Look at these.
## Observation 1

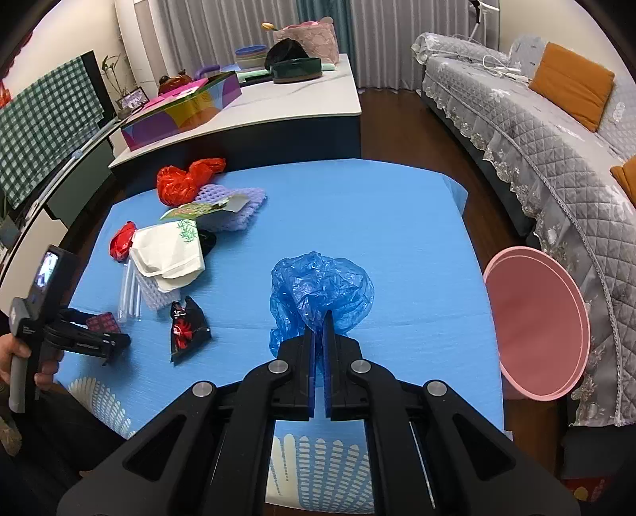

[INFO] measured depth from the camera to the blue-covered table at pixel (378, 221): 12.2 inches
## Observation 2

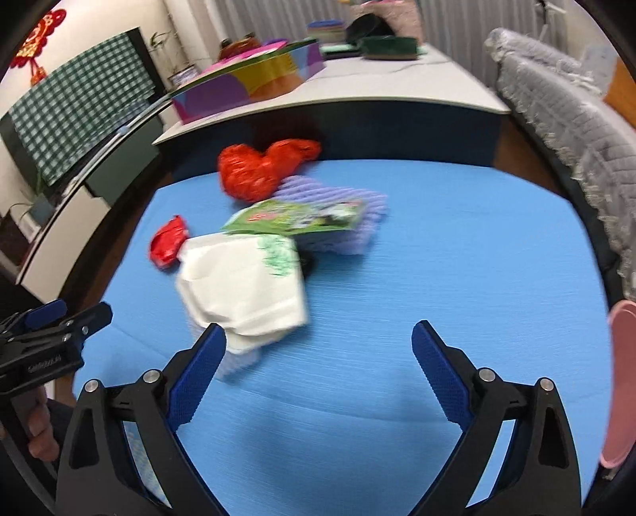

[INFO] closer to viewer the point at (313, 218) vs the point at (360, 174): The point at (313, 218)
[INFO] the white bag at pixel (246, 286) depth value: 6.7 inches
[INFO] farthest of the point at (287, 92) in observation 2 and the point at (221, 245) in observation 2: The point at (287, 92) in observation 2
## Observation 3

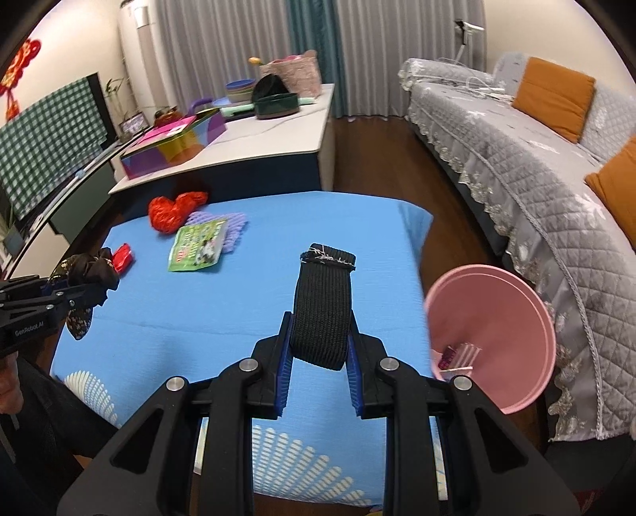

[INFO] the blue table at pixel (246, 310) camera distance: 12.1 inches
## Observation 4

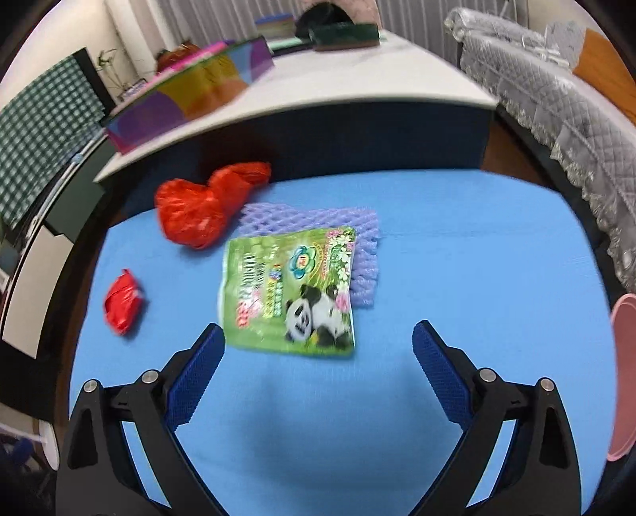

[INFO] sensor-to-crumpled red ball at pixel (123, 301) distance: 8.1 inches
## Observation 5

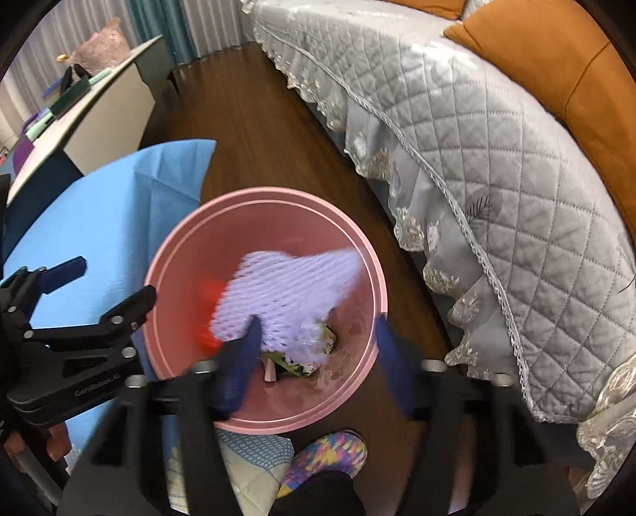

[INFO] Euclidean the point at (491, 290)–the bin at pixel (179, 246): 14.2 inches
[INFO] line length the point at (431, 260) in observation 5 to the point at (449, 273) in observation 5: 1.4 inches
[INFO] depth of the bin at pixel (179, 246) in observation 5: 9.8 inches
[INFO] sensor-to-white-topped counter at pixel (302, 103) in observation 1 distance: 14.8 inches
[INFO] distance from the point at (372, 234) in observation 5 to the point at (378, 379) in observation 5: 12.5 inches
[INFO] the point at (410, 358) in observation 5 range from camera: 3.3 inches
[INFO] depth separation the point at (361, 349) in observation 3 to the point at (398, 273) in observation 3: 9.2 inches
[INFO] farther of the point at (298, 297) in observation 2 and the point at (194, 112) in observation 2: The point at (194, 112) in observation 2
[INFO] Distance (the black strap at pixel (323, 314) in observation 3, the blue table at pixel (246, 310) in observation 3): 8.9 inches
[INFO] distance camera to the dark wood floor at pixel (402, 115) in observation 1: 50.5 inches
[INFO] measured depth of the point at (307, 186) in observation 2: 11.0 inches
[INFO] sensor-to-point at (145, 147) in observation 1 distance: 15.6 inches
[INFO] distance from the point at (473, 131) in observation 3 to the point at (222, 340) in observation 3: 37.0 inches
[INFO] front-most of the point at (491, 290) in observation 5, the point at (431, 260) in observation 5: The point at (491, 290) in observation 5
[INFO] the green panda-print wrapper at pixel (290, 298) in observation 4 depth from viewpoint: 7.0 inches
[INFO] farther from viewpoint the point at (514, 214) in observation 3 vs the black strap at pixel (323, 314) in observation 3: The point at (514, 214) in observation 3
